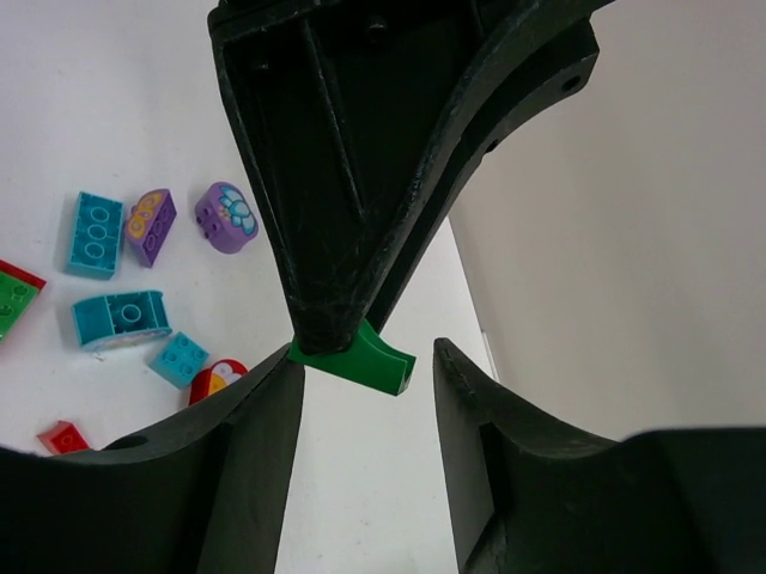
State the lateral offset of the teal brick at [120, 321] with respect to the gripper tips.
Around 18.3 cm left.
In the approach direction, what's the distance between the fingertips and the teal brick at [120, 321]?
Close to 11.7 cm.
